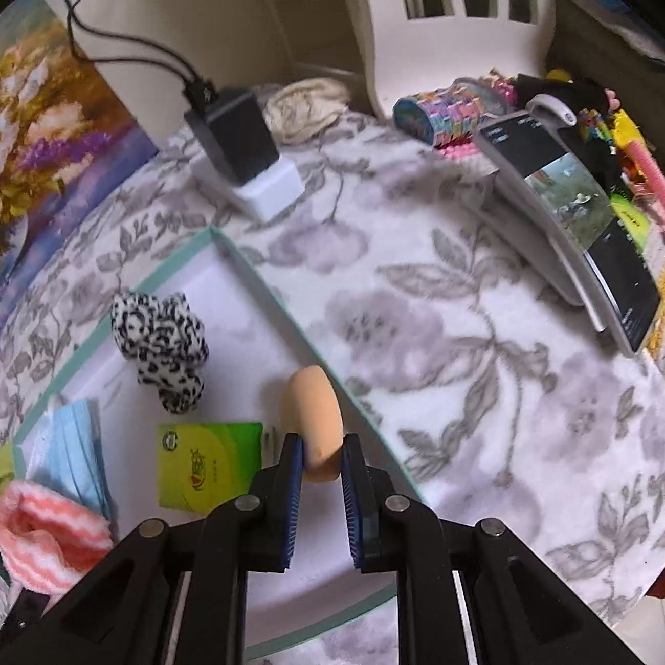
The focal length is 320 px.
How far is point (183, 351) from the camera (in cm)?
15.9
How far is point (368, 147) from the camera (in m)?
0.227
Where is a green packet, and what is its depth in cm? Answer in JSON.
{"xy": [203, 462], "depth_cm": 14.4}
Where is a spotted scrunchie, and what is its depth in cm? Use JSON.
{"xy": [163, 341], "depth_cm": 15.1}
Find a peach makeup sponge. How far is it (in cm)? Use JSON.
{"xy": [311, 420], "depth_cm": 12.1}
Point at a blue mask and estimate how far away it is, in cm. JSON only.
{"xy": [75, 450], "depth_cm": 15.9}
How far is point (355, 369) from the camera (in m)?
0.170
